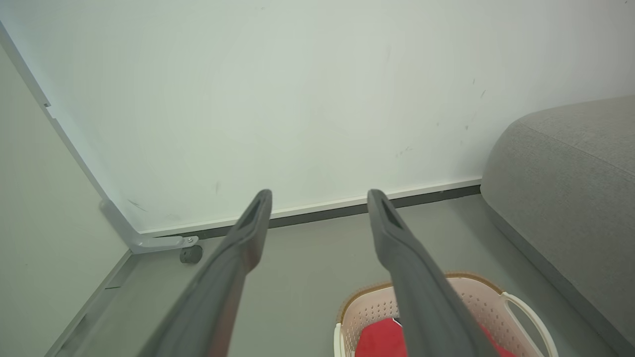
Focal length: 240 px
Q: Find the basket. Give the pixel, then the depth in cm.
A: [476, 292], 43.6 cm
